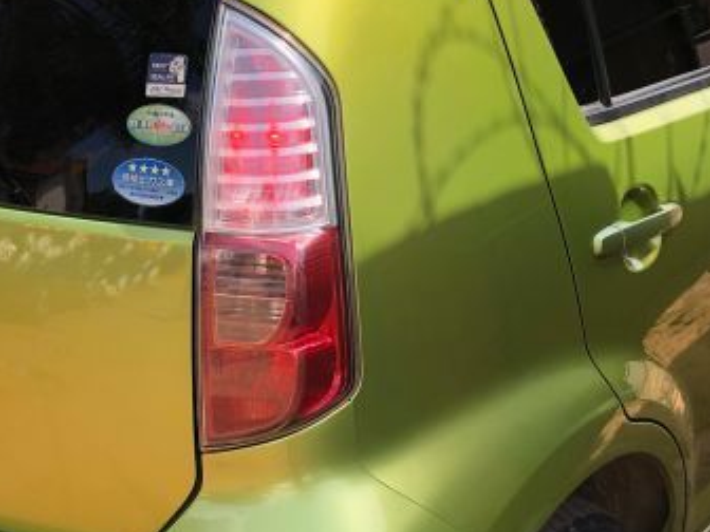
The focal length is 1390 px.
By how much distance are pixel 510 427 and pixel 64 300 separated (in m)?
0.63

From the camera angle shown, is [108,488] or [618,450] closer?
[108,488]

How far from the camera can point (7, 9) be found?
1.87 metres

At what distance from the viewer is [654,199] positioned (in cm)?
222

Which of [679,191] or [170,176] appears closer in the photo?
[170,176]

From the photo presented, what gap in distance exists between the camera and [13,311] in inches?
70.6

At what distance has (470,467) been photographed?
72.5 inches

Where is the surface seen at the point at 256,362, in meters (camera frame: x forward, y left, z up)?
(1.71, 0.12, -0.12)

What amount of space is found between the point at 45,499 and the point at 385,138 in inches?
26.0

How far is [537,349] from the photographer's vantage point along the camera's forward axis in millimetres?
1989

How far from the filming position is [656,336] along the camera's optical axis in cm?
228

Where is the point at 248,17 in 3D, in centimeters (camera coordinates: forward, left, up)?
(170, 13, 30)

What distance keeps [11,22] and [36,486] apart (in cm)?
63

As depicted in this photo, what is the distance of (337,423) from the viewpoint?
1.72m

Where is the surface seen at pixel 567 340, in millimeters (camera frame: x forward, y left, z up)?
(2052, -307, -110)

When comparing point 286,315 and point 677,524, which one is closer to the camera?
point 286,315

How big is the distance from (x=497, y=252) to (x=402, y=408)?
270mm

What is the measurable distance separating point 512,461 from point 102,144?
27.2 inches

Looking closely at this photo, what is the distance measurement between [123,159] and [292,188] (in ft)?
0.74

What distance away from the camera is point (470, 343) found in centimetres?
187

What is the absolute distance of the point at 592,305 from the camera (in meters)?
2.10
